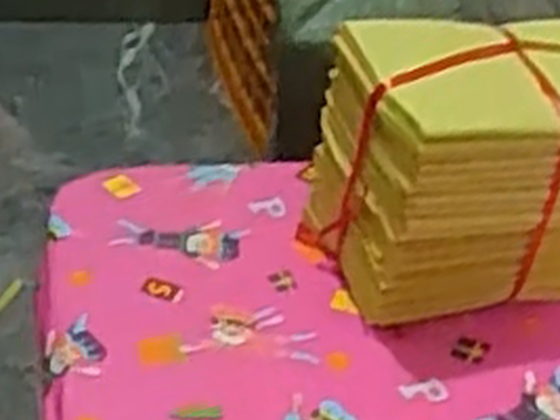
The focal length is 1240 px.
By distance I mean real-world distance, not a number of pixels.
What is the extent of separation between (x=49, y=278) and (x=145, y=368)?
9.9cm

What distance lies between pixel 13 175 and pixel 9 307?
1.660 feet

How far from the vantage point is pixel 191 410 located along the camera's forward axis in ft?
2.025

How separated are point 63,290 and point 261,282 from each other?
11.1cm

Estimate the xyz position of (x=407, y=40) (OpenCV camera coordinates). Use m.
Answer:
(0.071, -0.093, 0.684)

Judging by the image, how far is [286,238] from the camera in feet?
2.434

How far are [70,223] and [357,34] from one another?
0.208 metres

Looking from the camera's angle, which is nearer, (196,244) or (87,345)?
(87,345)

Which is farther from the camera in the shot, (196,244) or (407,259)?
(196,244)

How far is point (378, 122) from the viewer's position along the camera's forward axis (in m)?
0.648

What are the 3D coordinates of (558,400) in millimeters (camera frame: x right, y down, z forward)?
(144, 98, 647)

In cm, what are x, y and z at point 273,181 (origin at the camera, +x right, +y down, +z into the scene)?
(-0.4, -1.8, 78.2)

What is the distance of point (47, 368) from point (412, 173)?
215 millimetres

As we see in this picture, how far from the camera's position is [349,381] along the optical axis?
641mm

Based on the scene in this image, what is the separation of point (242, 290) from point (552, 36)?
0.225 m

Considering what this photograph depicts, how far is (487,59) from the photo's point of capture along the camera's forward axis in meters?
0.672

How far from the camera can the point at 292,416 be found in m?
0.617

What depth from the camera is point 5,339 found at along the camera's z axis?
5.801ft

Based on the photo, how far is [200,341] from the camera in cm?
66.4

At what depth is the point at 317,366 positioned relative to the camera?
2.135 ft
